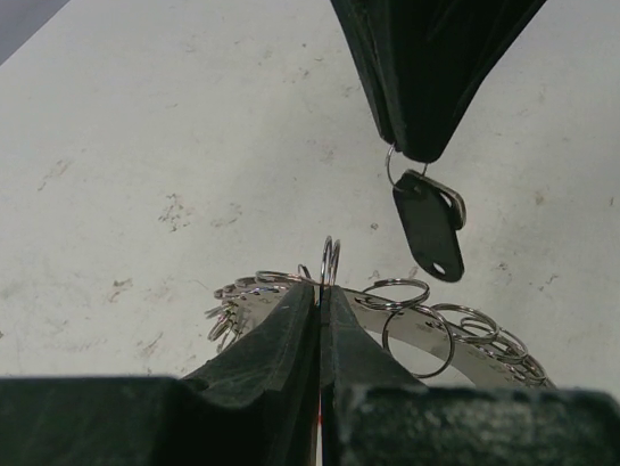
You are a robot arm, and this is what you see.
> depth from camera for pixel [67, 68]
The depth is 54.7 centimetres.
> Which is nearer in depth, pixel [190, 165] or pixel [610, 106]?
Pixel [610, 106], by the look of it.
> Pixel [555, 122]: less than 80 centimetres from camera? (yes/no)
Yes.
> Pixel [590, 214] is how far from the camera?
I'd estimate 29.7 centimetres.
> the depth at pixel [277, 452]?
I'd estimate 6.6 centimetres.
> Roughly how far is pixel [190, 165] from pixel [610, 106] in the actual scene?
Close to 32.3 centimetres.
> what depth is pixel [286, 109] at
42.0 centimetres from the camera.
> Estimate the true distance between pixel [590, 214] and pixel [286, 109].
roughly 24.9 centimetres
